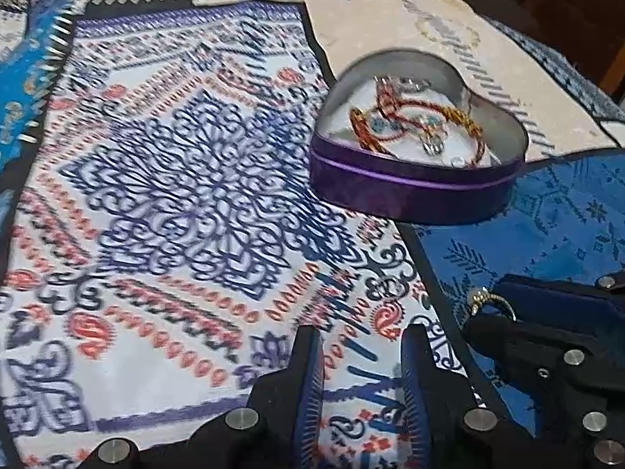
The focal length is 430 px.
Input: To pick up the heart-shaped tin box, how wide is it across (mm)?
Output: 94 mm
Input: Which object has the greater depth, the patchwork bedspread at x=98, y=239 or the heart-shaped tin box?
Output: the heart-shaped tin box
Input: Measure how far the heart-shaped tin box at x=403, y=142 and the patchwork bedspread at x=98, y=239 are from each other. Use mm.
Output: 138 mm
